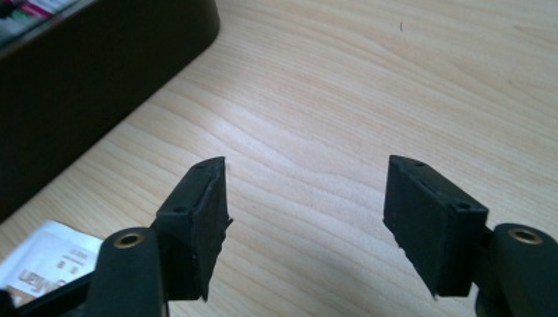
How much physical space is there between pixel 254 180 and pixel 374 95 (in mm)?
89

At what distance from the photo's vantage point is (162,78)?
195mm

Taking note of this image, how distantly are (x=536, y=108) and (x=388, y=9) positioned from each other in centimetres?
12.0

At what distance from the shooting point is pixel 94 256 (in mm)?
138

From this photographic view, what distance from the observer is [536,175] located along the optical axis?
0.145m

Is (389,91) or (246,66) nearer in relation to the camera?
(389,91)

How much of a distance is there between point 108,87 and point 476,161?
0.198m

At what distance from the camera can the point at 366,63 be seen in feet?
0.641

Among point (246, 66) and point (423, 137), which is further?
point (246, 66)

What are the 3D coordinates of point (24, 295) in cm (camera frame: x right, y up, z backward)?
(-10.9, -5.9, -13.0)

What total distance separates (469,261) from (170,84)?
18.8 centimetres

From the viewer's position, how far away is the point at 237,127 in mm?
175

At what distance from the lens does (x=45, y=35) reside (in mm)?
130

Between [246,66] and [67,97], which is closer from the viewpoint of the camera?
[67,97]

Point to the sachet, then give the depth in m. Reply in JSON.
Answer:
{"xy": [35, 259], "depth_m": 0.139}

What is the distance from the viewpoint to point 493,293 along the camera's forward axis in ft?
0.204

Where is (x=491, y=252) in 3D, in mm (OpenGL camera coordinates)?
(45, -20, -64)

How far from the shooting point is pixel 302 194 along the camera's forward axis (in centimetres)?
14.9
